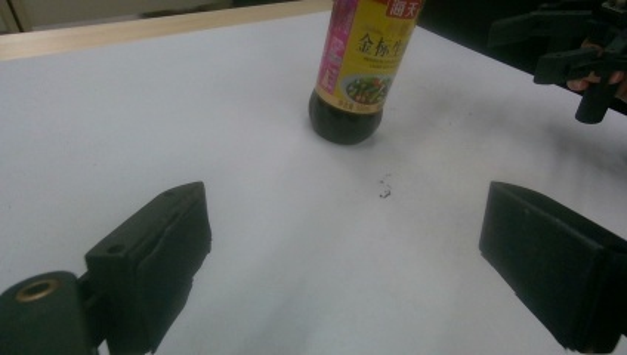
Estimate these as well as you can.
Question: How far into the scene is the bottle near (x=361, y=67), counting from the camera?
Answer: Roughly 0.230 m.

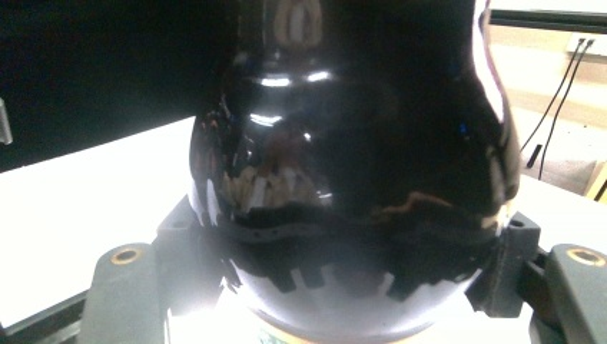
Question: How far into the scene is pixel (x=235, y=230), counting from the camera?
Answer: Roughly 0.063 m.

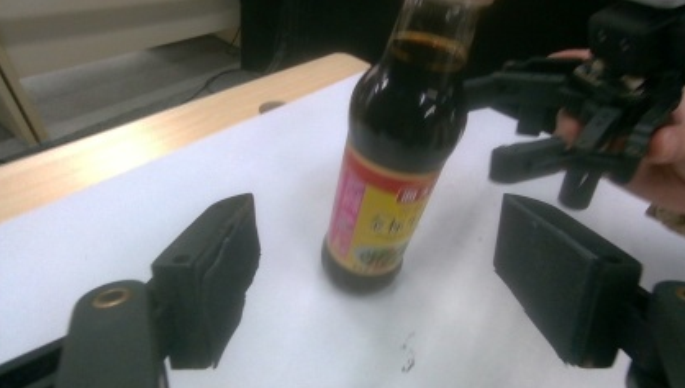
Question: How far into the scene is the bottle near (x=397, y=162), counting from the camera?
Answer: Roughly 0.191 m.

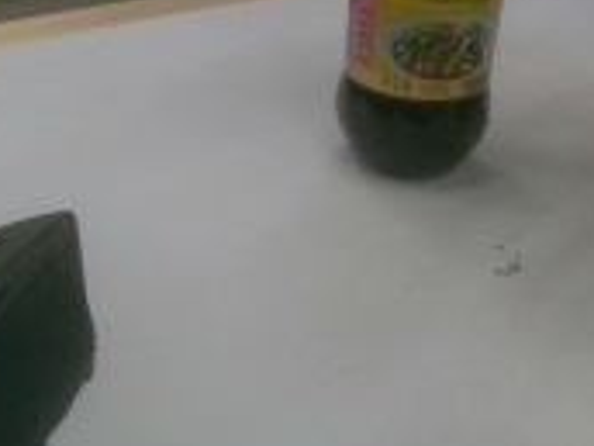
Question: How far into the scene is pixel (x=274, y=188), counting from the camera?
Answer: Roughly 0.311 m.

